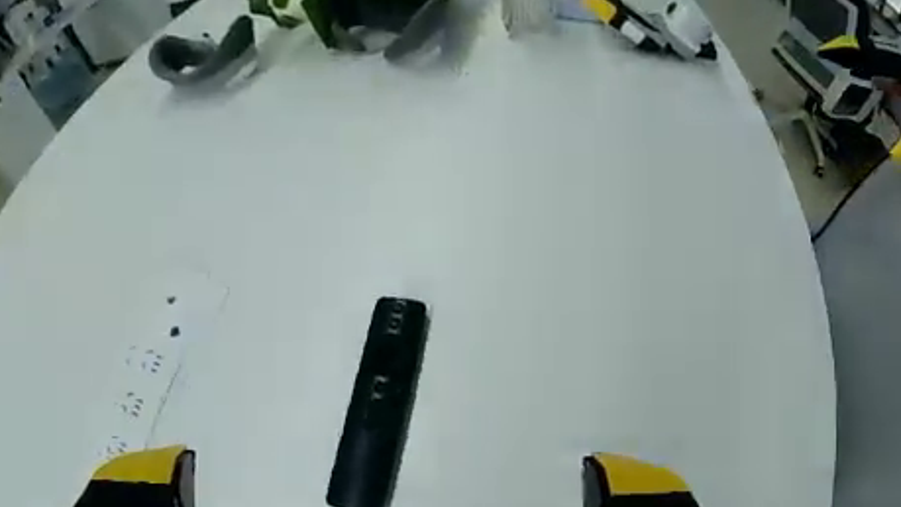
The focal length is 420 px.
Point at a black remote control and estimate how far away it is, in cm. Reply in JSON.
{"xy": [379, 403], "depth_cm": 25.9}
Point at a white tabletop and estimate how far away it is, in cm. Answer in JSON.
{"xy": [589, 234], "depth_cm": 31.5}
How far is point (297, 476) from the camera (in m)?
0.246
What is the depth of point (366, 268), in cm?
33.0
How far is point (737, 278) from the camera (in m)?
0.267
